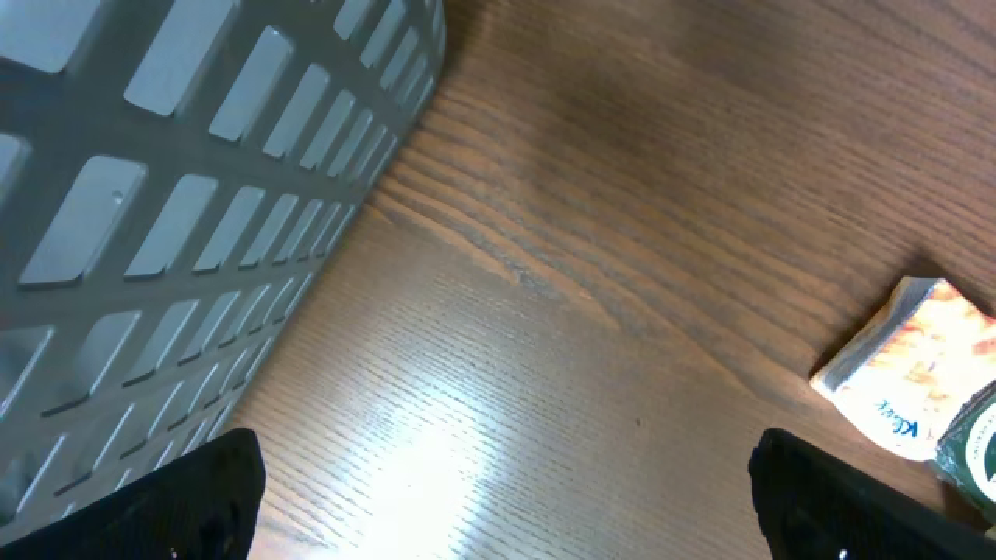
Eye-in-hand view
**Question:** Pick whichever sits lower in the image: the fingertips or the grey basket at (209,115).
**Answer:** The fingertips

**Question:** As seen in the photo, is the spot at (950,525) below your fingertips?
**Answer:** Yes

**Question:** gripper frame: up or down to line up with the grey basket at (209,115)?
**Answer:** Up

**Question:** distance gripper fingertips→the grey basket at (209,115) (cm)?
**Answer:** Around 9.0cm

